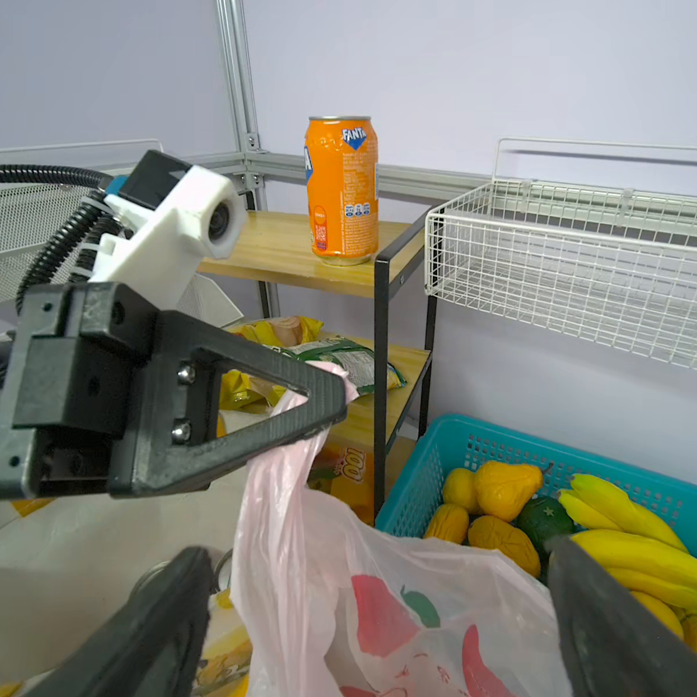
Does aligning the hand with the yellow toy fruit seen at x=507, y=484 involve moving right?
Yes

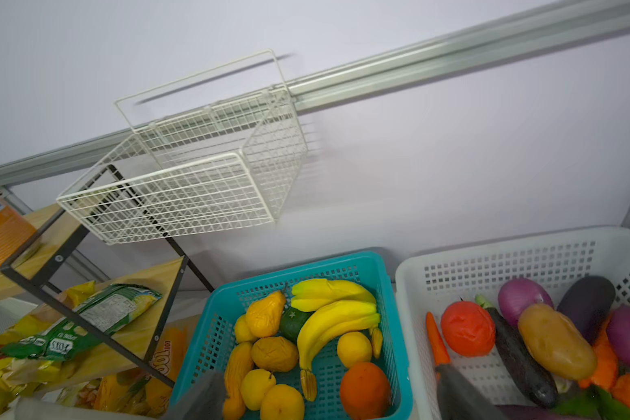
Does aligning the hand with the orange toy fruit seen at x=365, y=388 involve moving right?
Yes

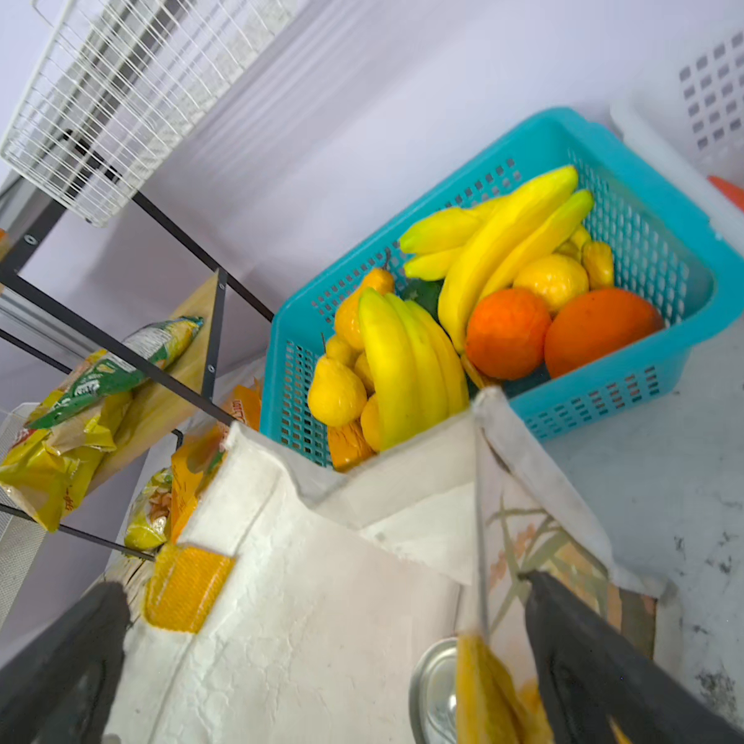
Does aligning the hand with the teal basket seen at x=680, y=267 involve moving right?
Yes

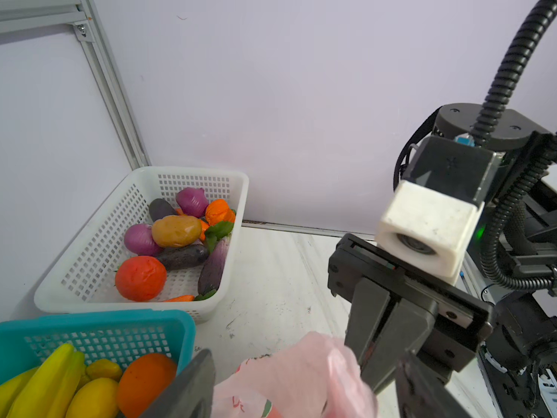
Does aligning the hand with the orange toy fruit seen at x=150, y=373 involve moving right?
No

